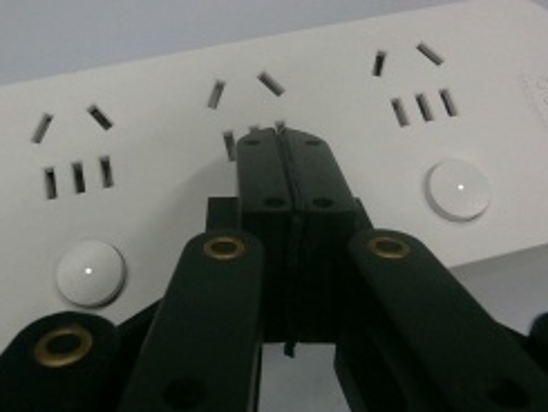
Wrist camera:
<question>How far is the button at (457, 186) from me, looking through this camera? A rough figure will do.</question>
<answer>Around 11 centimetres.</answer>
